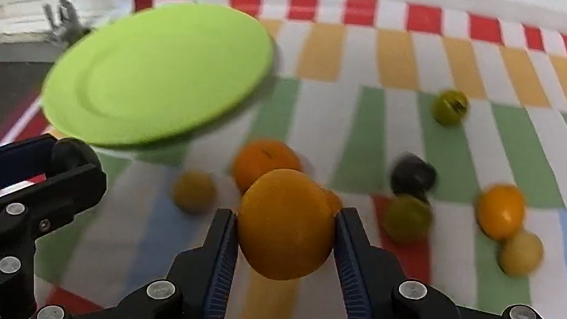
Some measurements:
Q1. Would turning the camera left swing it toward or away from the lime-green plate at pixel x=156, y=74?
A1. Toward.

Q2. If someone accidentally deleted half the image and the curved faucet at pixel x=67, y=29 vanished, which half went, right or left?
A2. Left.

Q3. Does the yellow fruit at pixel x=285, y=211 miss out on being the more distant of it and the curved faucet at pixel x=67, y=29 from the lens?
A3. Yes.

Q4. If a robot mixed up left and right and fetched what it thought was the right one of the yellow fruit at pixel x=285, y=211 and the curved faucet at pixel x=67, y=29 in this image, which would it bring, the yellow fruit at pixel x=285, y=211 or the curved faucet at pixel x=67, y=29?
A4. The curved faucet.

